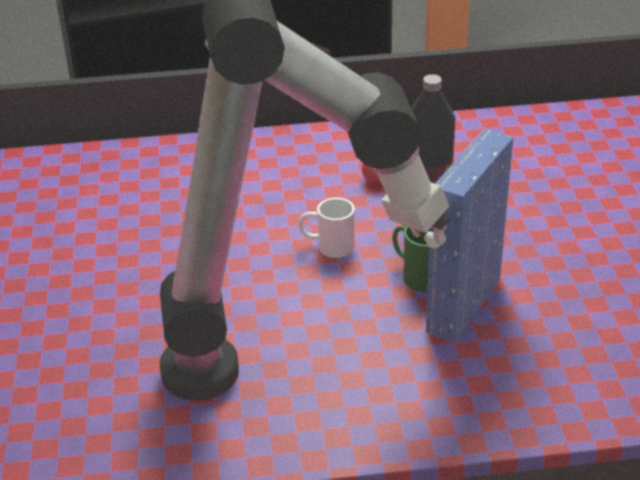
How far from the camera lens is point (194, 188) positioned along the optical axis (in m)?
1.628

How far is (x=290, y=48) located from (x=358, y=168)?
834 mm

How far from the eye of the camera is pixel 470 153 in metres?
1.822

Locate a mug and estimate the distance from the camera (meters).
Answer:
[333, 227], 2.059 meters

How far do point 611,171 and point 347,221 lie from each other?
23.34 inches

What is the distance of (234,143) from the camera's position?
5.158ft

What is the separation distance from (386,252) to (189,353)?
49.3cm

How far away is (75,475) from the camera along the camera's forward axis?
1705 millimetres

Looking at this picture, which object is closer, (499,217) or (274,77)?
(274,77)

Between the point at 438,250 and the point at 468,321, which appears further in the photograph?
the point at 468,321

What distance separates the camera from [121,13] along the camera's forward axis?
9.916ft

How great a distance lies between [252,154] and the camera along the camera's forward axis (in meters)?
2.377

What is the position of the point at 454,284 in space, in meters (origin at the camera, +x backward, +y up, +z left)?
(-1.839, -0.071, -0.215)

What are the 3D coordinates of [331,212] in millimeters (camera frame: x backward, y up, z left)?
(-2116, 50, -21)

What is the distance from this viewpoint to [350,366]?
187.5 cm

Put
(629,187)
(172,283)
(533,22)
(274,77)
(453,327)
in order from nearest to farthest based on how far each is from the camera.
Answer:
(274,77) → (172,283) → (453,327) → (629,187) → (533,22)

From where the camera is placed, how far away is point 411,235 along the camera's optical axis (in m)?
2.023

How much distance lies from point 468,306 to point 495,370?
12.3 centimetres
